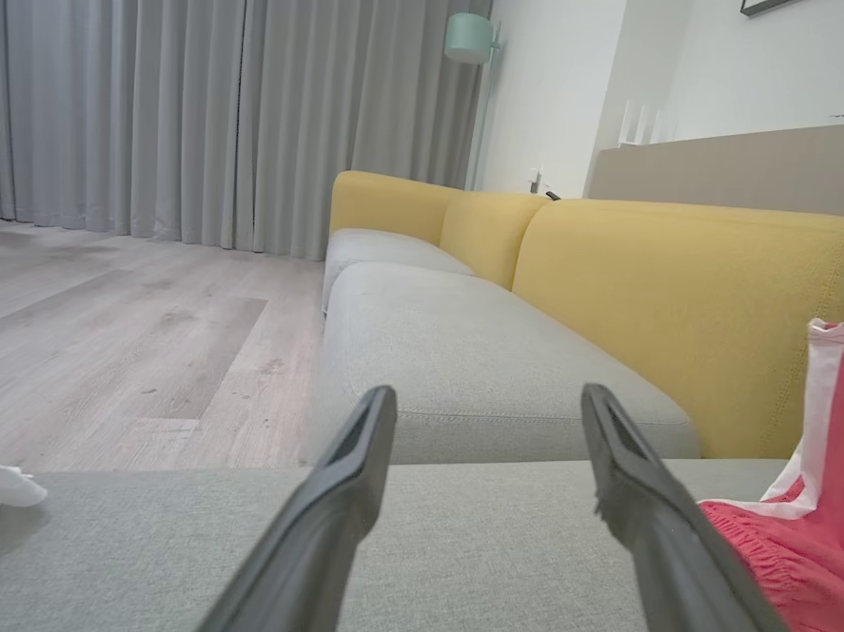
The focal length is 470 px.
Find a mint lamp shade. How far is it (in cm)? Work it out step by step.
Location: (470, 29)
Edges: (445, 34), (493, 42)
Size in pixels = √((493 − 445)² + (42 − 34)²) = 49 px
True size ≈ 29.5 cm
Depth = focal length × true size ÷ size in pixels = 470 × 29.5 ÷ 49 = 283.0 cm
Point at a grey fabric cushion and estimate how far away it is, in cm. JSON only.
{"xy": [432, 334], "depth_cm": 78.2}
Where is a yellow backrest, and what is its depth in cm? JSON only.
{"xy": [690, 286], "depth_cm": 84.6}
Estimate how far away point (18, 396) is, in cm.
101.2
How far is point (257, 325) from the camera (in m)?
1.786
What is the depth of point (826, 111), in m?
1.192
